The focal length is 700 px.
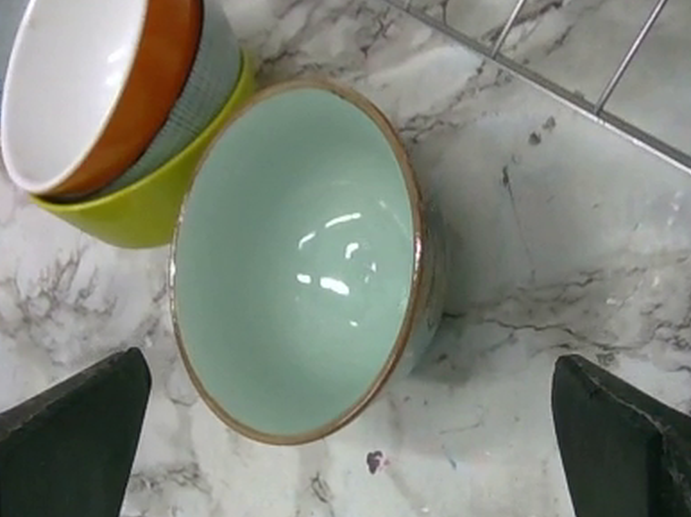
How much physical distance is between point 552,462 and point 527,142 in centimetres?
10.9

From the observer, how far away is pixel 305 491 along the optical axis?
11.87 inches

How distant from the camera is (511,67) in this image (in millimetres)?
250

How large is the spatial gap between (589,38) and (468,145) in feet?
0.183

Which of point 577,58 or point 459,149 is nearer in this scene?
point 577,58

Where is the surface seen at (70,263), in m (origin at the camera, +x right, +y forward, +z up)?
(-0.180, 0.465, -0.004)

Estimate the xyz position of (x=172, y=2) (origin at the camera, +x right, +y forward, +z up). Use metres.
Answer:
(-0.062, 0.257, 0.092)

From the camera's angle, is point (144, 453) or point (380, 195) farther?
point (144, 453)

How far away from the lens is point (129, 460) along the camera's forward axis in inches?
5.64

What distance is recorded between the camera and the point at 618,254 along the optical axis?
21.8 cm

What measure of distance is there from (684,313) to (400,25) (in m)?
0.162

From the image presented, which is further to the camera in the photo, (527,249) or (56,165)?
(56,165)

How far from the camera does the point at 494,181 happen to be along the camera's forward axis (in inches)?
9.91

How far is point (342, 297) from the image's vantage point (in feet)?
0.966

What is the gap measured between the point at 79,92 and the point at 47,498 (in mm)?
256

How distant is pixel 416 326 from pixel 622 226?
7.6 cm

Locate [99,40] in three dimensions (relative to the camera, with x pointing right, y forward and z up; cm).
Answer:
(-11.2, 32.5, 9.9)

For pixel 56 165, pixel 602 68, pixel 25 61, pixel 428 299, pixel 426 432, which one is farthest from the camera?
pixel 25 61

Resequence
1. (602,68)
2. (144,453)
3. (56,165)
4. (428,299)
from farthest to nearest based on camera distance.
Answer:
(144,453) → (56,165) → (602,68) → (428,299)

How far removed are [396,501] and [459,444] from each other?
38mm

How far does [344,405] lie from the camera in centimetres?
23.0

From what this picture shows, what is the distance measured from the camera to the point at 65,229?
0.476 meters

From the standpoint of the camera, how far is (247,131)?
25.7cm
